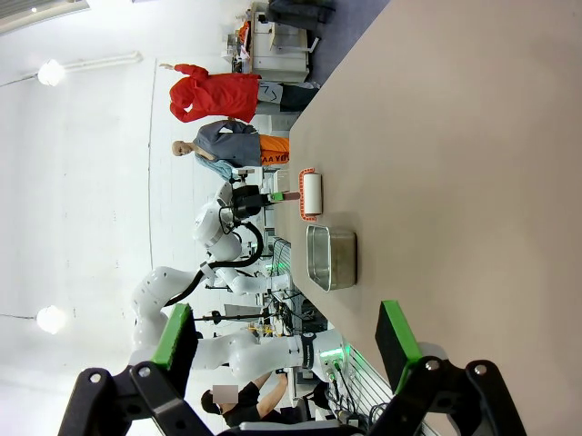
By my estimate, the surface at 145,251 is 4.12 m from the camera.
By my estimate, the surface at 225,99 is 3.15 m from the camera.
By my estimate, the surface at 134,114 is 4.03 m from the camera.
